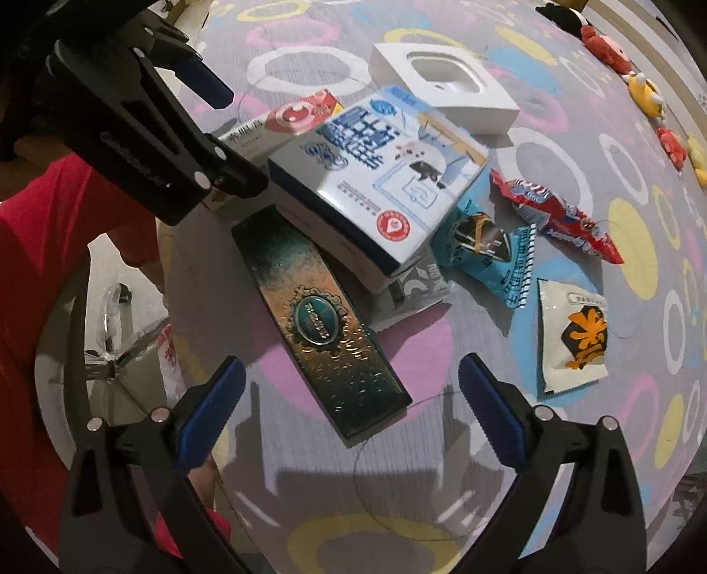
<question>Which object, the carton at (380, 177) or the blue wrapper at (486, 247), has more distance to the camera?</question>
<answer>I'd go with the blue wrapper.</answer>
<question>Tell me the distance from the viewpoint to the white sachet at (575, 336). Report lengths in cm.</question>
<answer>The depth is 12.8 cm.</answer>
<question>Can you tell how far the dark teal-gold box at (318, 327) is from the camera? Report lengths in cm.</question>
<answer>The camera is 11.6 cm from the dark teal-gold box at (318, 327).</answer>
